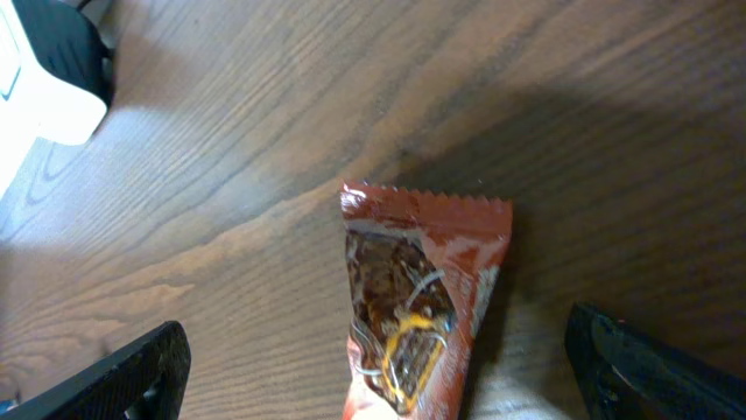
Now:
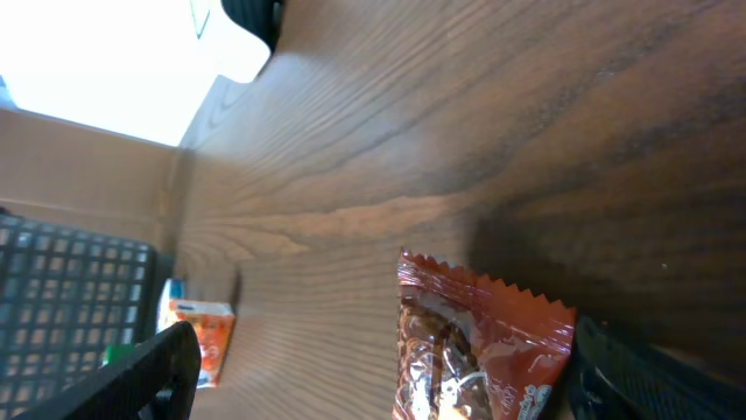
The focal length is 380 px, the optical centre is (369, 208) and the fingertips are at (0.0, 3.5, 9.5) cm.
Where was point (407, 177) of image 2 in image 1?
[282, 183]
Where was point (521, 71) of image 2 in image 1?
[358, 76]
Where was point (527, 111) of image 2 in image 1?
[369, 103]
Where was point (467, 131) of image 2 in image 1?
[326, 130]
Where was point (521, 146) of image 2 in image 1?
[370, 130]
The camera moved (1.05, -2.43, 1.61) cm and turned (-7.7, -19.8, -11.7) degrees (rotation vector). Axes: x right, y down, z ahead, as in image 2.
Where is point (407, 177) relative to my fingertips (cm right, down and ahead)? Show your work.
Same point in image 1: (282, 183)
Lens distortion: small
Without the rotation = (282, 183) rotated by (7.7, 19.8, 11.7) degrees = (426, 128)
Parallax in y = 128 - 177 = -49 px
Pixels from centre = 128 - 208 = -80 px
Depth = (focal length * move down - pixels from centre * move ahead) / parallax = (380 * (-2.43) - (-80) * 1.61) / (-49) = (-923.4 - (-128.8)) / (-49) = -794.6 / (-49) = 16.2 cm
Right of the camera = (x - centre x) * depth / focal length = (407 - 369) * 16.2 / 380 = 1.6 cm
Down from the camera = (y - centre y) * depth / focal length = (177 - 208) * 16.2 / 380 = -1.3 cm
From the fingertips = (right, down, depth) - fingertips = (1.6, -1.3, 16.2) - (0.0, 3.5, 9.5) = (1.6, -4.8, 6.7) cm
Between the fingers? no
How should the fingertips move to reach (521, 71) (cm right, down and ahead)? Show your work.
Same point in image 1: (358, 76)
Lens distortion: small
Without the rotation = (358, 76) rotated by (7.7, 19.8, 11.7) degrees = (534, 19)
Parallax in y = 19 - 71 = -52 px
Pixels from centre = 19 - 208 = -189 px
Depth = (focal length * move down - pixels from centre * move ahead) / parallax = (380 * (-2.43) - (-189) * 1.61) / (-52) = (-923.4 - (-304.29)) / (-52) = -619.11 / (-52) = 11.9 cm
Right of the camera = (x - centre x) * depth / focal length = (521 - 369) * 11.9 / 380 = 4.8 cm
Down from the camera = (y - centre y) * depth / focal length = (71 - 208) * 11.9 / 380 = -4.3 cm
From the fingertips = (right, down, depth) - fingertips = (4.8, -4.3, 11.9) - (0.0, 3.5, 9.5) = (4.8, -7.8, 2.4) cm
Between the fingers? no
